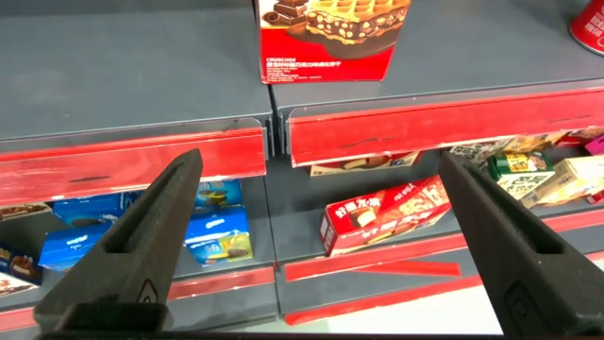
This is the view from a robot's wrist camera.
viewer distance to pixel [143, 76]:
24.6 centimeters
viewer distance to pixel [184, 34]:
27.5 centimeters
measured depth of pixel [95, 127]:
21.8 centimeters
